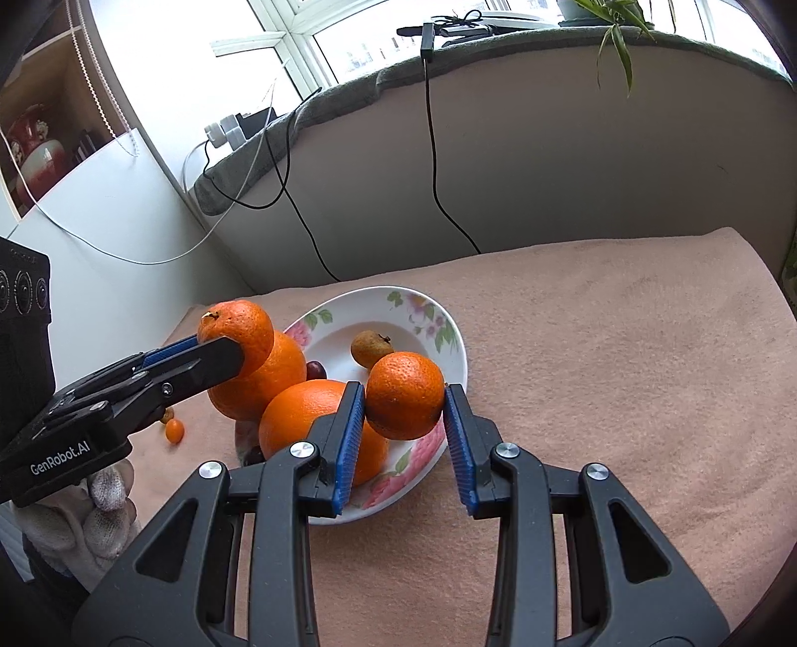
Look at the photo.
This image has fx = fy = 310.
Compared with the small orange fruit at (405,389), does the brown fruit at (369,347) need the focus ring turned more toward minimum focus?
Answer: No
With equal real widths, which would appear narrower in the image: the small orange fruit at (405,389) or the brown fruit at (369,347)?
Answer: The brown fruit
